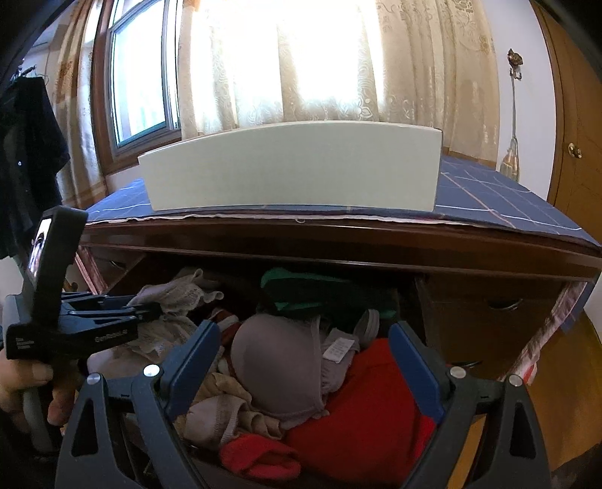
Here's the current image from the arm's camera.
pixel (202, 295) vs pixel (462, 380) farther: pixel (202, 295)
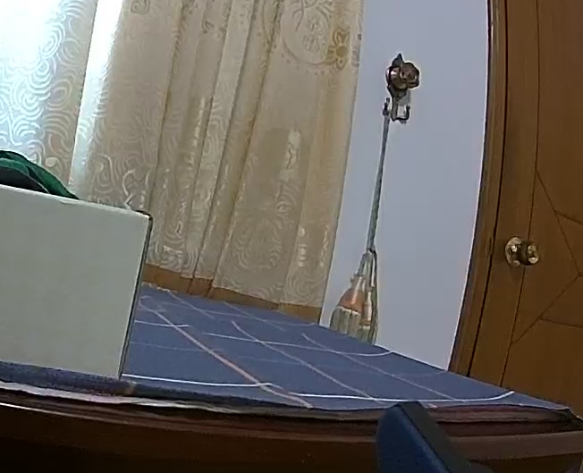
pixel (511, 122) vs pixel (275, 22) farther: pixel (511, 122)
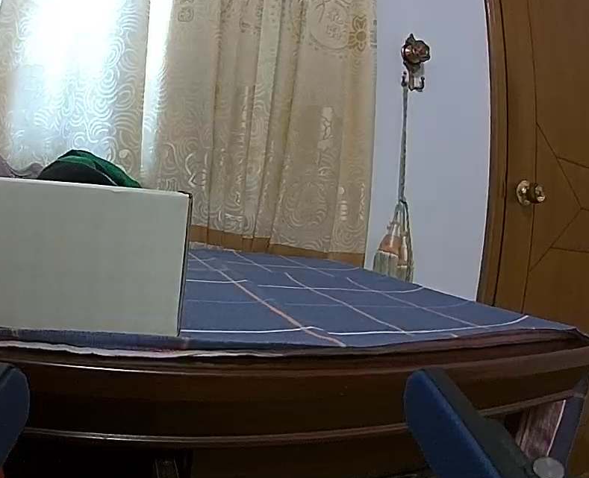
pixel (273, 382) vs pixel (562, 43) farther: pixel (562, 43)
